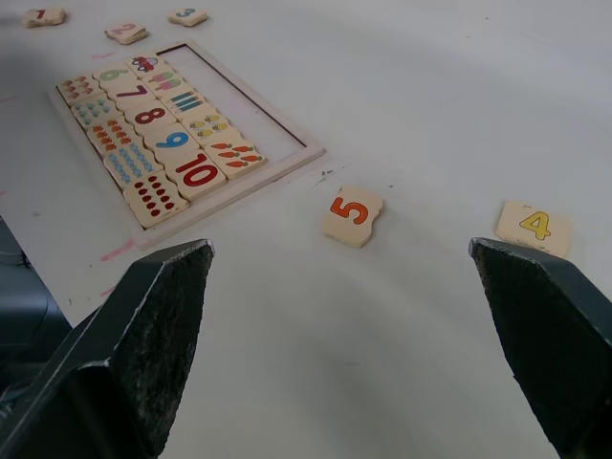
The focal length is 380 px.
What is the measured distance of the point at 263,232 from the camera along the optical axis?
204 mm

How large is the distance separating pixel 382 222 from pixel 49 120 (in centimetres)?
25.3

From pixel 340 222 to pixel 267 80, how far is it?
155 mm

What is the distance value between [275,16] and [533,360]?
391mm

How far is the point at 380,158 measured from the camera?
239 mm

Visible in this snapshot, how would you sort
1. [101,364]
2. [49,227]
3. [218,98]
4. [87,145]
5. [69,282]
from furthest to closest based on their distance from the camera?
[218,98] > [87,145] > [49,227] > [69,282] > [101,364]

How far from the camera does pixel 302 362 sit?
159 millimetres

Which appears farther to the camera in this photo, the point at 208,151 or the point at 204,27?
the point at 204,27

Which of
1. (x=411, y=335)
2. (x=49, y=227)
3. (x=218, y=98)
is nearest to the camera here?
(x=411, y=335)

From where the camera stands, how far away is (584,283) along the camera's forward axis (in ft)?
0.22

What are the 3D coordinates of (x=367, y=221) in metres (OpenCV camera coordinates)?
(0.035, -0.002, 0.205)

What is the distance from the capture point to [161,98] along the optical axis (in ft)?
0.92

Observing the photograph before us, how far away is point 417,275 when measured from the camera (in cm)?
18.4

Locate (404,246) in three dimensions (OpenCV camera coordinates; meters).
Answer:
(0.053, 0.011, 0.196)

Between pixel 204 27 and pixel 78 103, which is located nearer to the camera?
pixel 78 103

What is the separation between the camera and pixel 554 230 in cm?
19.9

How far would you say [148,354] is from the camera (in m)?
0.06

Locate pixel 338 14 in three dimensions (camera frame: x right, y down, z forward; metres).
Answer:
(0.035, -0.213, 0.375)

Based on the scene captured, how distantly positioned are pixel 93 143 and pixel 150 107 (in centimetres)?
4.9

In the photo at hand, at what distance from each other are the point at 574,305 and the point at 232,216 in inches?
6.80

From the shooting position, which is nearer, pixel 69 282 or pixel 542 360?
pixel 542 360

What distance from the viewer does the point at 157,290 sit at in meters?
0.07

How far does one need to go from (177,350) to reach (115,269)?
13.6 centimetres
